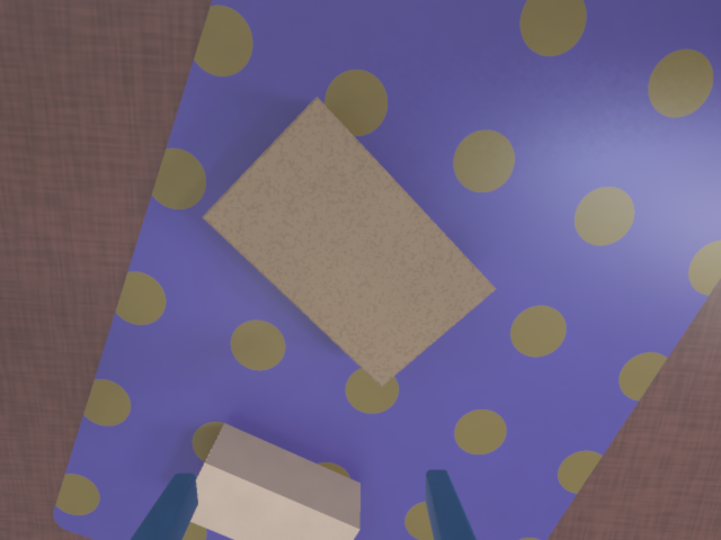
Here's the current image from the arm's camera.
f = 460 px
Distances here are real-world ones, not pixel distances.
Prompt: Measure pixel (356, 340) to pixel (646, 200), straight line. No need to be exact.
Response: I get 13 cm.

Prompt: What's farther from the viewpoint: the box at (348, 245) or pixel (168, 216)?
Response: Pixel (168, 216) is further.

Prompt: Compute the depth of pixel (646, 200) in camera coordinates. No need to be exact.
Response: Around 19 cm.

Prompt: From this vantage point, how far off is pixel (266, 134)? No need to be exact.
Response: That's 18 cm.

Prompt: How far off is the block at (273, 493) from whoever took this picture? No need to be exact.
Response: 19 cm.

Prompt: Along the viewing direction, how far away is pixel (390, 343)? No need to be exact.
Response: Close to 17 cm.

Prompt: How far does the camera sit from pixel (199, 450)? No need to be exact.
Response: It's 22 cm away.

